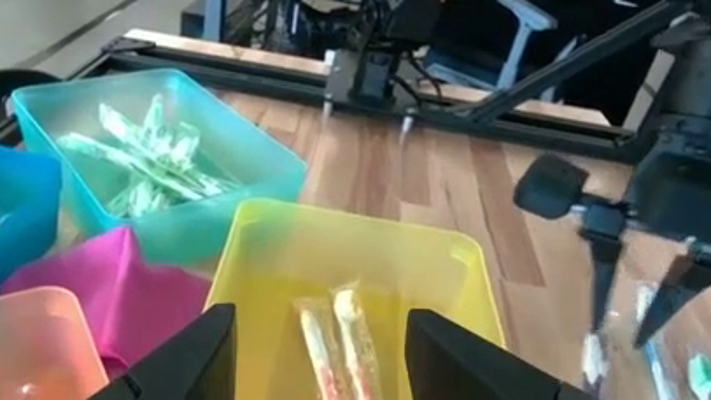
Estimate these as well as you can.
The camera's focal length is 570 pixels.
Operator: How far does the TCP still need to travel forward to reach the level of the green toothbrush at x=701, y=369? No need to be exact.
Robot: Around 27 cm.
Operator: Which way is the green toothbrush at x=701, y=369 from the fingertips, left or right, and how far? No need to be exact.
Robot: 31 cm to the right.
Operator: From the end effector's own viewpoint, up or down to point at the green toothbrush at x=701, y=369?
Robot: Down.
